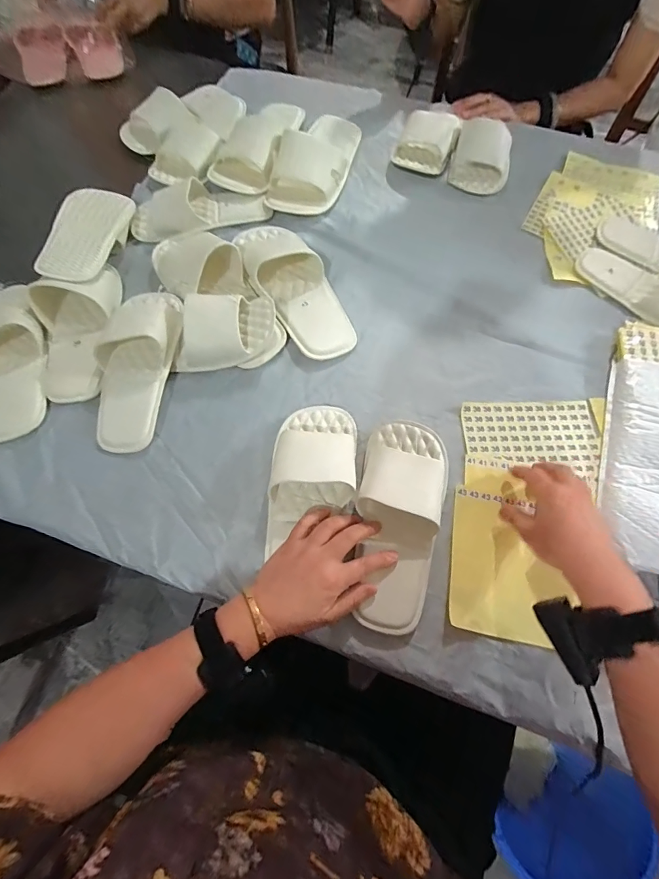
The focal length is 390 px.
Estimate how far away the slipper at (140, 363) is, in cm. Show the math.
Edge pixels: (157, 292), (112, 454)
Actual size parallel to the image plane: about 22.3 cm
Apparent size = sqrt((157 - 112)^2 + (454 - 292)^2) = 168 px
Distance from the camera = focal length * actual size / apparent size = 390 * 22.3 / 168 = 51.8 cm
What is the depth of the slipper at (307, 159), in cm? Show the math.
Edge pixels: (329, 114), (297, 216)
Actual size parallel to the image plane: about 18.3 cm
Apparent size = sqrt((329 - 297)^2 + (216 - 114)^2) = 107 px
Distance from the camera = focal length * actual size / apparent size = 390 * 18.3 / 107 = 66.7 cm
